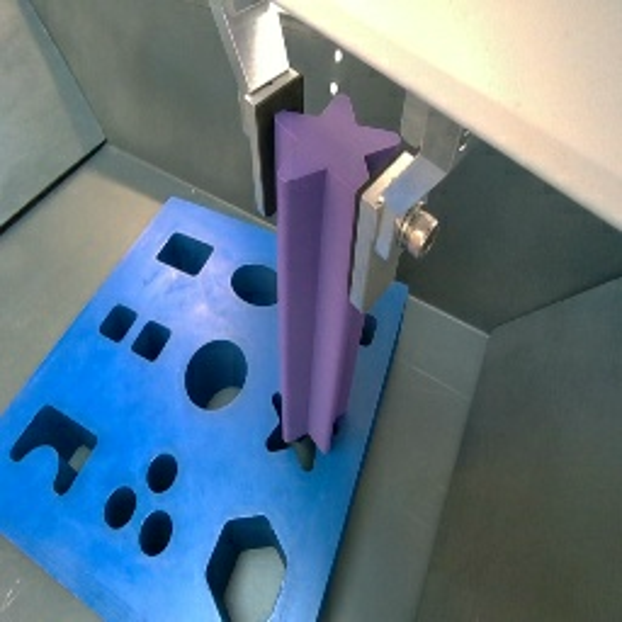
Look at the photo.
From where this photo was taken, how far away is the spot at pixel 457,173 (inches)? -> Around 11.5 in.
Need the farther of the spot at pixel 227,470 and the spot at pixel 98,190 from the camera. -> The spot at pixel 98,190.
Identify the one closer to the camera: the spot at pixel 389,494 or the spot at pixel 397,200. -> The spot at pixel 397,200.
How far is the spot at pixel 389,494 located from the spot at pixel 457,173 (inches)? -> Around 7.4 in.
